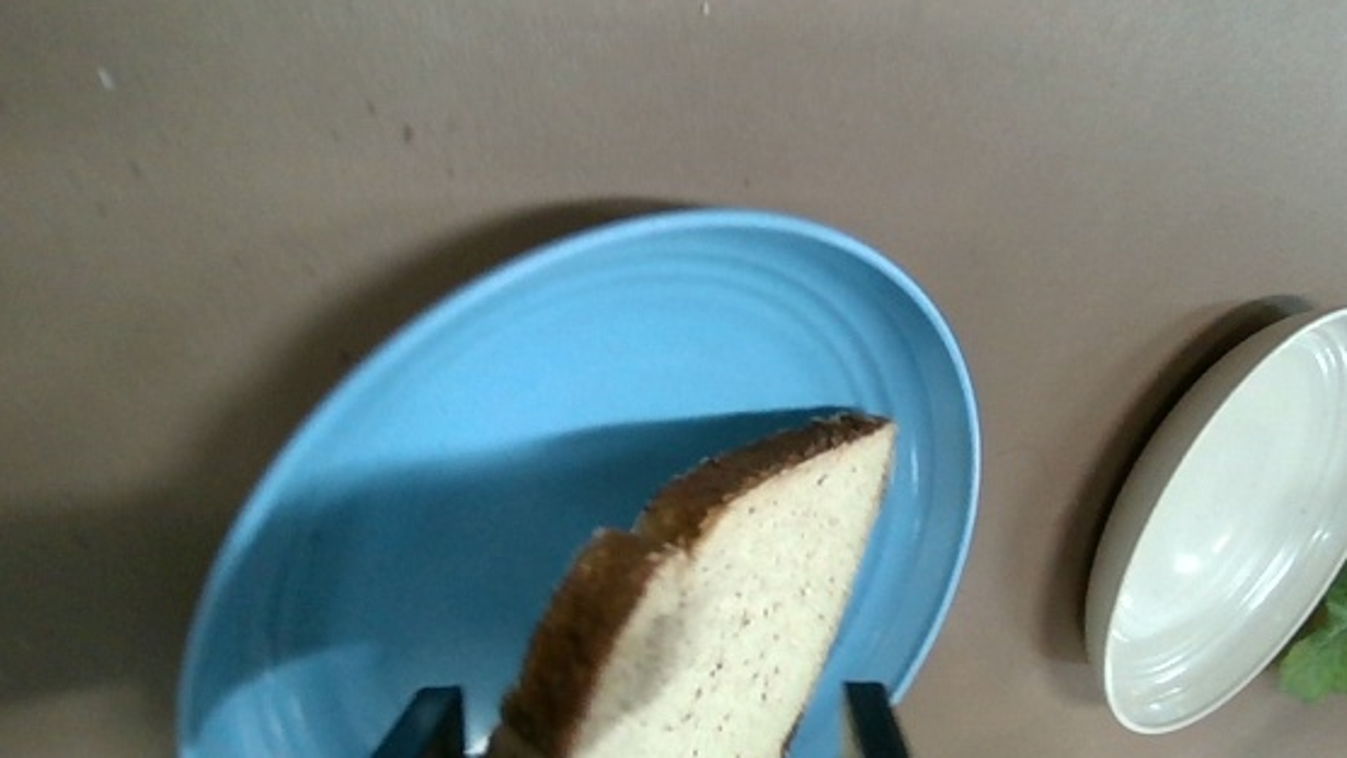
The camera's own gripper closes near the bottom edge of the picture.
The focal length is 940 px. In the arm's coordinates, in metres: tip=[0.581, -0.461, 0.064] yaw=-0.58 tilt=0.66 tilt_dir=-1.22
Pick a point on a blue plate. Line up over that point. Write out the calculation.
Blue plate: at (393, 563)
Where the gripper would land: (636, 702)
Error right in the image ≈ -0.027 m
Error up in the image ≈ 0.007 m
Image right, in the arm's axes = (cos(yaw), sin(yaw)) = (cos(-0.58), sin(-0.58)) = (0.836, -0.548)
Image up, in the arm's axes = (-sin(yaw), cos(yaw)) = (0.548, 0.836)
Move = error right * image right + error up * image up = -0.027 * (0.836, -0.548) + 0.007 * (0.548, 0.836) = (-0.019, 0.021) m
Target = tip + move = (0.581, -0.461) + (-0.019, 0.021) = (0.562, -0.440) m
Distance to move = sqrt((-0.019)^2 + 0.021^2) = 0.028 m
Already lined up (within 0.02 m)? 0.028 >= 0.02, so no
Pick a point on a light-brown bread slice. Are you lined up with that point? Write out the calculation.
Light-brown bread slice: at (677, 652)
Where the gripper would land: (636, 702)
Error right in the image ≈ 0.011 m
Error up in the image ≈ 0.004 m
Image right, in the arm's axes = (cos(yaw), sin(yaw)) = (cos(-0.58), sin(-0.58)) = (0.836, -0.548)
Image up, in the arm's axes = (-sin(yaw), cos(yaw)) = (0.548, 0.836)
Move = error right * image right + error up * image up = 0.011 * (0.836, -0.548) + 0.004 * (0.548, 0.836) = (0.011, -0.003) m
Target = tip + move = (0.581, -0.461) + (0.011, -0.003) = (0.592, -0.464) m
Distance to move = sqrt(0.011^2 + (-0.003)^2) = 0.011 m
Lined up (within 0.02 m)? 0.011 < 0.02, so yes
